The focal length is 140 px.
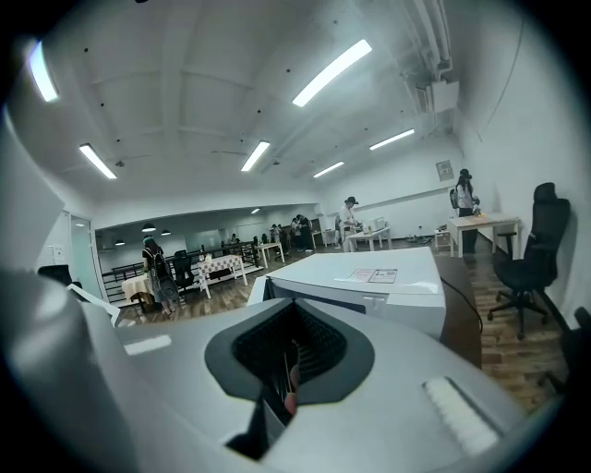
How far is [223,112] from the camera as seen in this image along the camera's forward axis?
204.8cm

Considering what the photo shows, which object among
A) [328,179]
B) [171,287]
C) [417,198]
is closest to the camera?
[171,287]

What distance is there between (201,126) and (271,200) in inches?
121.91

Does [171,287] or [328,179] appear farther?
[328,179]

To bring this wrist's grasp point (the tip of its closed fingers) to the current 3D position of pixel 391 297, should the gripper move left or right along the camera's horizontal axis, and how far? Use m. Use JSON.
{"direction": "right", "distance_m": 0.144}

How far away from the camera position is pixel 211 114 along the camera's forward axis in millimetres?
2001

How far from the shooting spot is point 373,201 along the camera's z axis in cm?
457.5

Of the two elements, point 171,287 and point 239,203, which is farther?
point 239,203

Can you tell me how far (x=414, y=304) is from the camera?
0.446 feet

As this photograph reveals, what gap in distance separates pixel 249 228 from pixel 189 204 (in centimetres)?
262.3

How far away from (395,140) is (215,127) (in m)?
4.907

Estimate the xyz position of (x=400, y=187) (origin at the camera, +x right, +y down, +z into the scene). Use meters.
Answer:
(3.379, -1.447, 3.801)

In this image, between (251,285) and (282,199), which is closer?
(251,285)

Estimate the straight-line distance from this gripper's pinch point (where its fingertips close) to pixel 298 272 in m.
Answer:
0.302

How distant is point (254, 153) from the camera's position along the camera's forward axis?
8.322ft

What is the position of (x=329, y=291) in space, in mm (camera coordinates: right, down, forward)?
(65, 117, 256)

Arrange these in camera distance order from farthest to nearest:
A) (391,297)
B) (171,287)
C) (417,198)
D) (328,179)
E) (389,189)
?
(328,179)
(389,189)
(417,198)
(171,287)
(391,297)

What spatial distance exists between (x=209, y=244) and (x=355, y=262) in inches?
242.21

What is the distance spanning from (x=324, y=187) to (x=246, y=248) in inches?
164.04

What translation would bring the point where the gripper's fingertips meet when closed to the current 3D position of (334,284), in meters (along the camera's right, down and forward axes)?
(0.084, 0.052, 0.157)

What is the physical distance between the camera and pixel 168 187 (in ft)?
9.597

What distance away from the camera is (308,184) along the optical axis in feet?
19.312

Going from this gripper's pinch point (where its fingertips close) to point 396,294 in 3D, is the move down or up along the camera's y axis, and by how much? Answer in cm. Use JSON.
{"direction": "down", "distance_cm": 3.9}

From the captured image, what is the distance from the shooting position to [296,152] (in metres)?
4.006

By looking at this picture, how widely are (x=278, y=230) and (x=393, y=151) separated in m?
4.956

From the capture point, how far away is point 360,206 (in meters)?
4.969

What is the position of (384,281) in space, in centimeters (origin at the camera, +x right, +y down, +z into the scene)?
(15.8, 8.9, 21.7)
